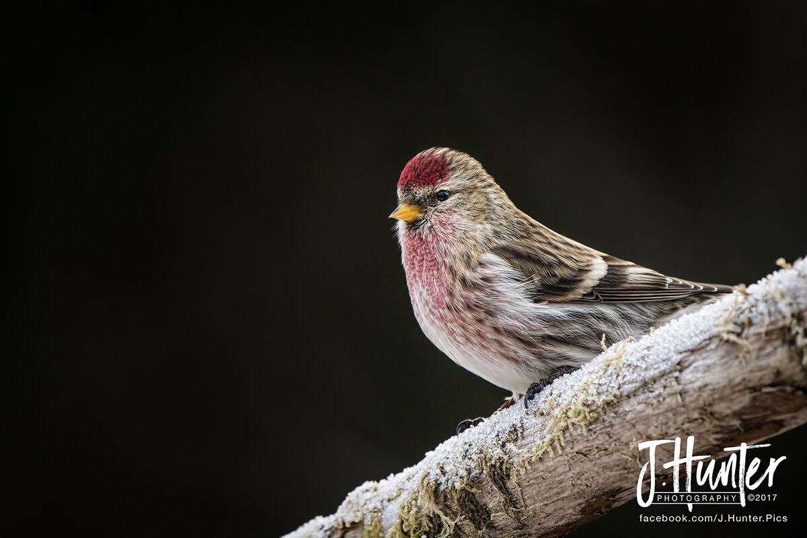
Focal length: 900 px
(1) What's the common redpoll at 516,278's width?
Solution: 4.6 centimetres
